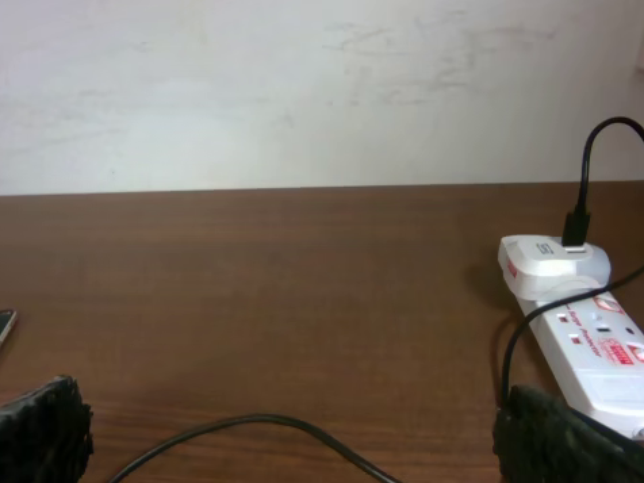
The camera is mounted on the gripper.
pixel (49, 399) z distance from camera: 7.9 centimeters
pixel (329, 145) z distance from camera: 60.0 centimeters
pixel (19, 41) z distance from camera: 54.9 centimeters
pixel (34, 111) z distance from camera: 59.5 centimeters
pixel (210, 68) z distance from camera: 55.6 centimeters
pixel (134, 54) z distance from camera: 55.2 centimeters
